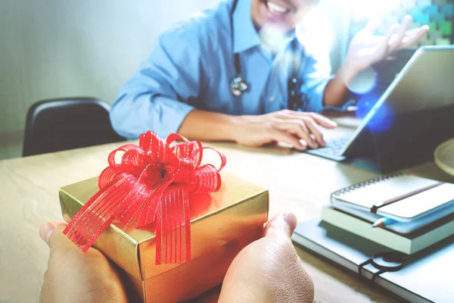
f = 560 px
Along the viewing direction, how far away is the spiral binding, in meters?
=> Roughly 0.800 meters.
Along the viewing direction, how far away is the laptop keyboard, in meters?
=> Roughly 1.082 meters.
Along the viewing direction, how far away is the black chair, in meters?
=> Roughly 1.333 meters.
Along the viewing direction, how far away is the red ribbon, in meters?
=> Roughly 0.649 meters.
